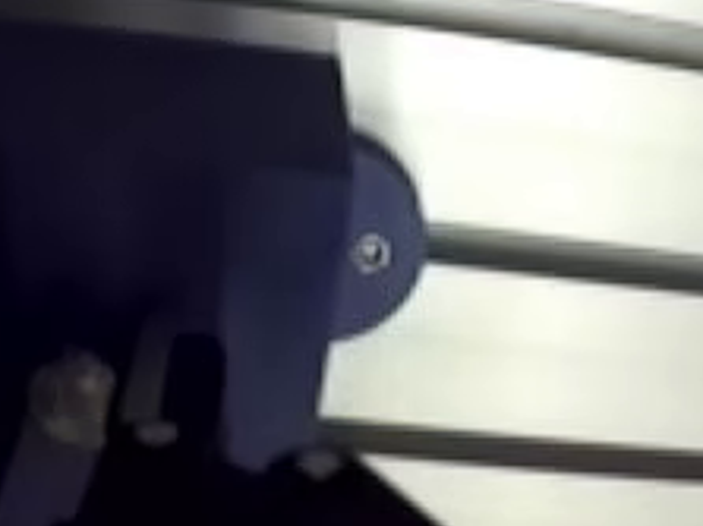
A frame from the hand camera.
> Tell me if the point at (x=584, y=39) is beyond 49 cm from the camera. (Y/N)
N
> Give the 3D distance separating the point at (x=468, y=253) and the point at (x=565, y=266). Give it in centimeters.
2.2 cm
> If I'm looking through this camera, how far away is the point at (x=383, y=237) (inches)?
9.4 in
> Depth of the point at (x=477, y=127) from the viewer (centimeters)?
24.5 cm
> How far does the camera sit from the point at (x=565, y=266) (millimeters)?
264 mm
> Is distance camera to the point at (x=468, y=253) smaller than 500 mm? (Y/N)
Y
